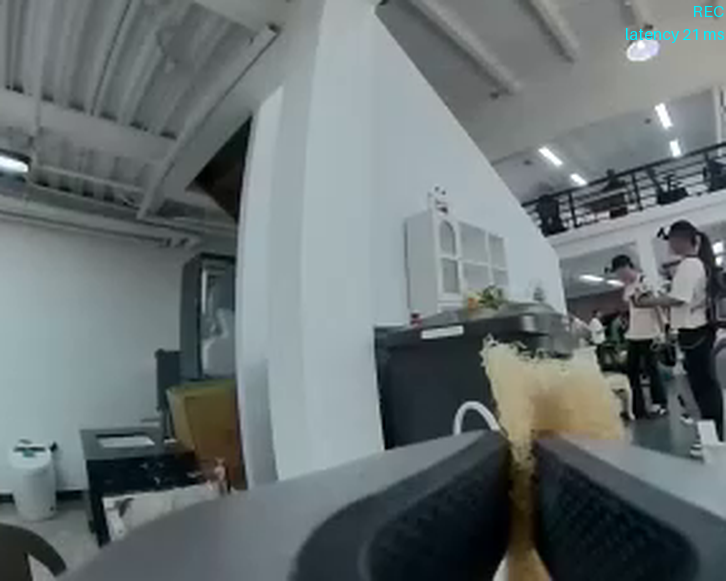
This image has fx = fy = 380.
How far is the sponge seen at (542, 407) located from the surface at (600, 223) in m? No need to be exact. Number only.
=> 6.6
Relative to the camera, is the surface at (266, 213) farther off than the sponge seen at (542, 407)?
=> yes
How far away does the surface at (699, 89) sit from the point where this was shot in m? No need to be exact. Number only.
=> 3.8
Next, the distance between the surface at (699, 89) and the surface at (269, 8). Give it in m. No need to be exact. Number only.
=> 6.3
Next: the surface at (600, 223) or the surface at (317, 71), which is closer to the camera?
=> surface at (317, 71)
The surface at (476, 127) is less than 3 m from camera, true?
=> no
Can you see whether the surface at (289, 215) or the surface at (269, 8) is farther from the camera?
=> surface at (269, 8)
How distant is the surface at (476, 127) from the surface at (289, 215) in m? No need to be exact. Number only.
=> 6.8
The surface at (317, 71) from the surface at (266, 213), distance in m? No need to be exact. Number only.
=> 1.1
